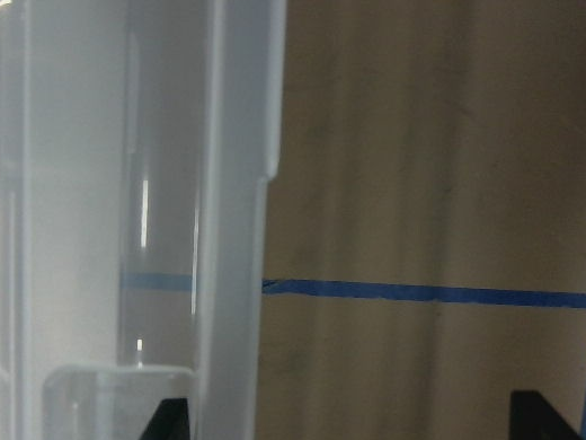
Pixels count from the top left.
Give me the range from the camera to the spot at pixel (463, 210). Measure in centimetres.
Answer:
32.4 centimetres
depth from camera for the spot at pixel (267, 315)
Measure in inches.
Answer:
12.8 inches
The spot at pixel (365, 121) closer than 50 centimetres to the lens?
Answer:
Yes
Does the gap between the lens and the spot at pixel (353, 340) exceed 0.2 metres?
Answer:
Yes
